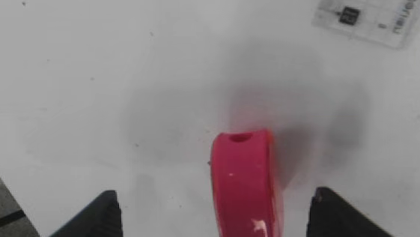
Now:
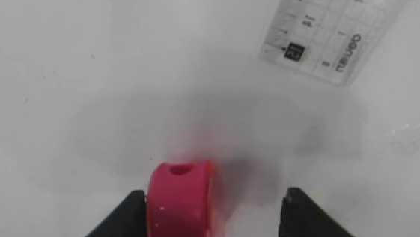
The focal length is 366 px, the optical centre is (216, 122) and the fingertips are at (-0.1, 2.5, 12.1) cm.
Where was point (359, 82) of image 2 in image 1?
[418, 43]
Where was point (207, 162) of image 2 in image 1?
[264, 130]
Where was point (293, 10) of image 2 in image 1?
out of view
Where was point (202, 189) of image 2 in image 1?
[264, 155]
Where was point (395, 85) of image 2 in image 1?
out of view
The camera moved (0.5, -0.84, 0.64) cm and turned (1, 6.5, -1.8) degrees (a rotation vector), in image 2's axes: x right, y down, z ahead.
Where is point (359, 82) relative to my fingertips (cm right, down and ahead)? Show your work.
In image 1: (418, 43)
Lens distortion: small
With the camera's turn undone = (418, 43) rotated by (-1, -6.5, 1.8) degrees = (368, 59)
Disparity in y = 59 - 82 = -23 px
Pixels from centre = 59 - 122 = -63 px
Depth = (focal length · move down - pixels from centre · move ahead) / disparity = (366 · (-0.84) - (-63) · 0.64) / (-23) = (-307.44 - (-40.32)) / (-23) = -267.12 / (-23) = 11.6 cm
Right of the camera = (x - centre x) · depth / focal length = (359 - 216) · 11.6 / 366 = 4.5 cm
Down from the camera = (y - centre y) · depth / focal length = (82 - 122) · 11.6 / 366 = -1.3 cm
From the fingertips = (right, down, depth) - fingertips = (4.5, -1.3, 11.6) - (-0.1, 2.5, 12.1) = (4.6, -3.8, -0.5) cm
Between the fingers? no
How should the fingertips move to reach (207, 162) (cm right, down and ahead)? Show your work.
In image 1: (264, 130)
Lens distortion: small
With the camera's turn undone = (264, 130) rotated by (-1, -6.5, 1.8) degrees = (222, 137)
Disparity in y = 137 - 162 = -25 px
Pixels from centre = 137 - 122 = 15 px
Depth = (focal length · move down - pixels from centre · move ahead) / disparity = (366 · (-0.84) - 15 · 0.64) / (-25) = (-307.44 - 9.6) / (-25) = -317.04 / (-25) = 12.7 cm
Right of the camera = (x - centre x) · depth / focal length = (207 - 216) · 12.7 / 366 = -0.3 cm
Down from the camera = (y - centre y) · depth / focal length = (162 - 122) · 12.7 / 366 = 1.4 cm
From the fingertips = (right, down, depth) - fingertips = (-0.3, 1.4, 12.7) - (-0.1, 2.5, 12.1) = (-0.2, -1.1, 0.6) cm
Between the fingers? maybe
